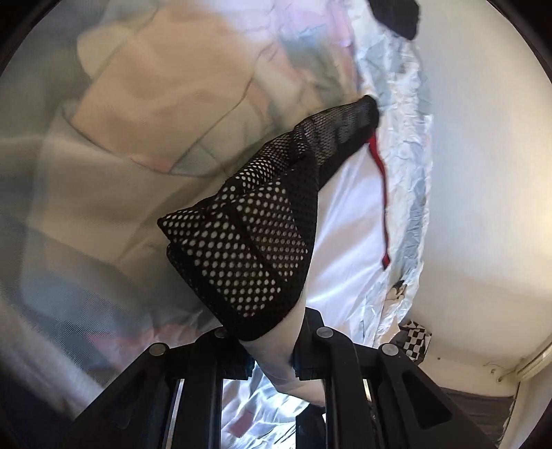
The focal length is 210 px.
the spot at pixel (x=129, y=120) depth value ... 7.0 cm.
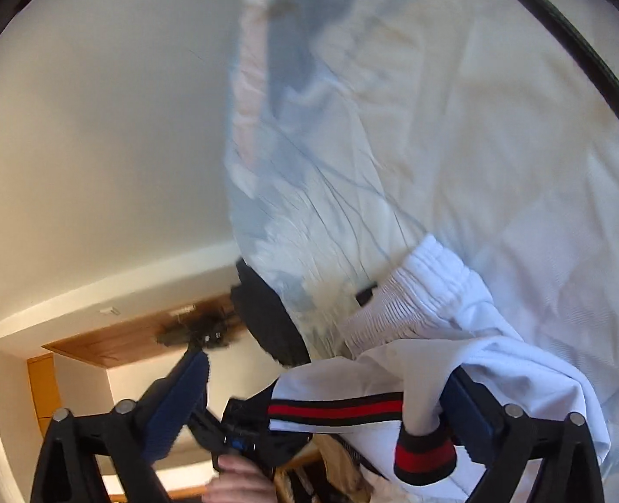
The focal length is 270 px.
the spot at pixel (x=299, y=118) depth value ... 25.0 cm.
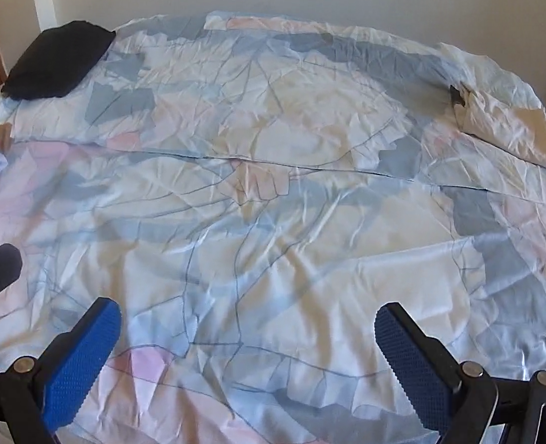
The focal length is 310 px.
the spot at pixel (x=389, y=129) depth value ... 46.8 cm.
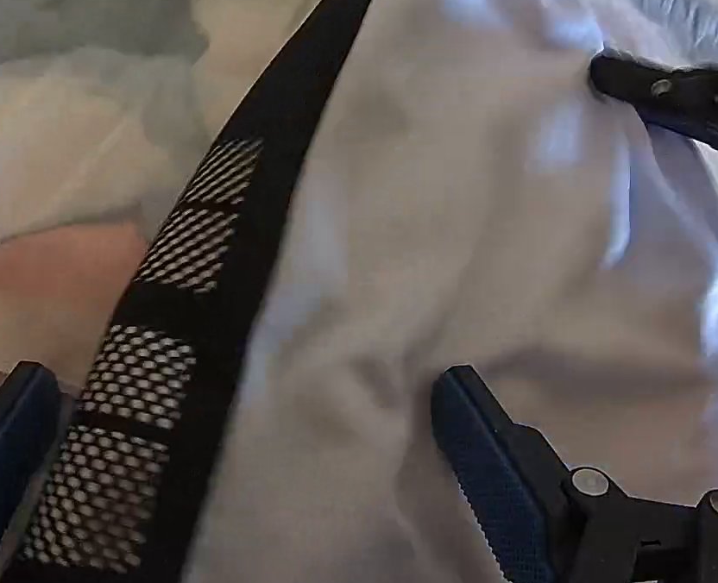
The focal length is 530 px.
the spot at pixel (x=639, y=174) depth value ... 17.7 cm.
